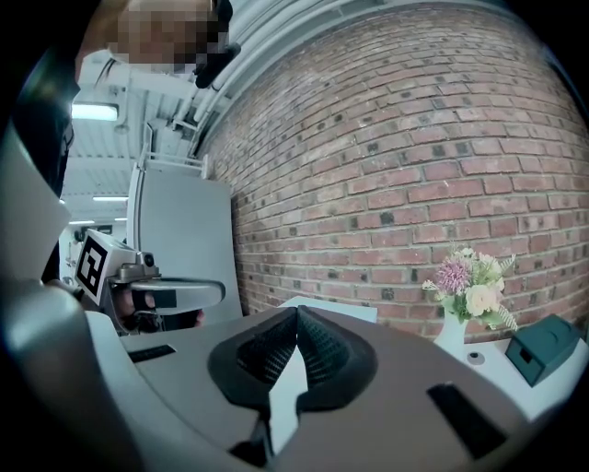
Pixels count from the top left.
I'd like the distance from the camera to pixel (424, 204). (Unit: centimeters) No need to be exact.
about 32 cm
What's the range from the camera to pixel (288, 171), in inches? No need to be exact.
about 25 in
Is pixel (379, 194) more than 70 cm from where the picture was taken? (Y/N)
N
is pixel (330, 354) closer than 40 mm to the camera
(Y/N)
N
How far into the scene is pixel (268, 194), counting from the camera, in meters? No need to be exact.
about 0.71 m
